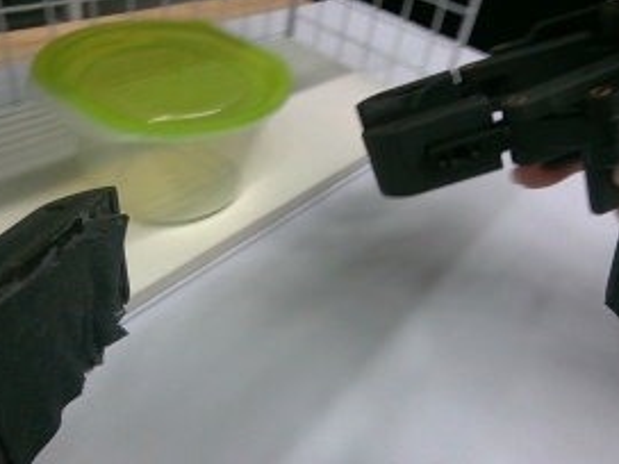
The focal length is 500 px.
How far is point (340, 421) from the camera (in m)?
0.186
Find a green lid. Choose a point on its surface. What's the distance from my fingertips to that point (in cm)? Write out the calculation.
Where the fingertips would meet: at (363, 224), depth ≈ 11.4 cm
Green lid: at (162, 78), depth ≈ 21.9 cm
Ahead = object depth − fingertip depth = 21.9 − 11.4 = 10.5 cm
Right of the fingertips ≈ -8.0 cm
Down from the fingertips ≈ -5.8 cm
Total distance = √(ahead² + right² + down²) = √(10.5² + (-8.0)² + (-5.8)²) = 14.4 cm
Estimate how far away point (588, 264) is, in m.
0.286
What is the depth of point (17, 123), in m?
0.268
